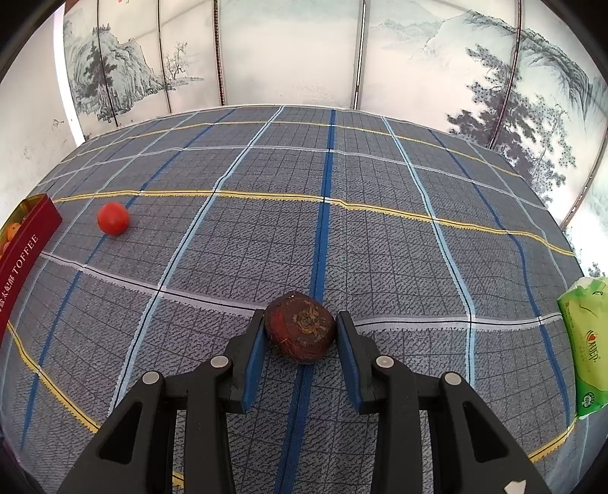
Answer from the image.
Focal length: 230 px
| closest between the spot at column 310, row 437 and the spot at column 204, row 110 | The spot at column 310, row 437 |
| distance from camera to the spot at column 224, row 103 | 71.7 cm |
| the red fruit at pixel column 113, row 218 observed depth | 15.7 cm |
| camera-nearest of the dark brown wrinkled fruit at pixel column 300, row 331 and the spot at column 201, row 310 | The dark brown wrinkled fruit at pixel column 300, row 331 |
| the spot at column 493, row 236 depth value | 18.0 cm |
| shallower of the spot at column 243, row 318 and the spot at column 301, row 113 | The spot at column 243, row 318 |
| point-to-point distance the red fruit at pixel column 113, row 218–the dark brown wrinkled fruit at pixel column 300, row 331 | 19.0 cm |
